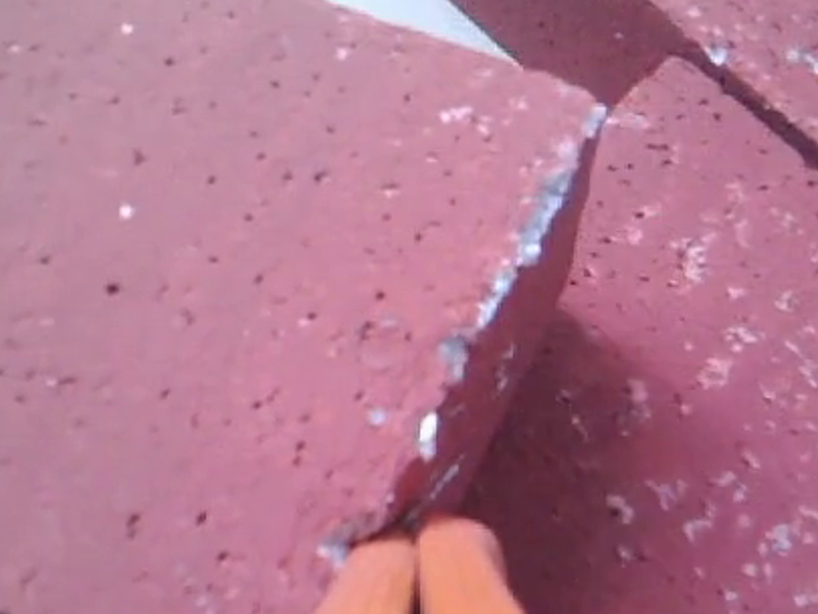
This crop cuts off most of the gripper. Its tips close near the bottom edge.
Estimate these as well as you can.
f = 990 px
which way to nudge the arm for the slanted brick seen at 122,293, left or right It's left for the slanted brick seen at 122,293.
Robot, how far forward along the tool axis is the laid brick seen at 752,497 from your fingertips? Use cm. Something like 5.7 cm.
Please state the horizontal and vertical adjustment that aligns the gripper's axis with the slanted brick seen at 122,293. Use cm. The gripper should go 3.8 cm left and 3.1 cm up.
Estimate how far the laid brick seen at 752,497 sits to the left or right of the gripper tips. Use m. Probably 0.061 m right.
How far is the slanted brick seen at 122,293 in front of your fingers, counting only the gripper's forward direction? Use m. Approximately 0.023 m.
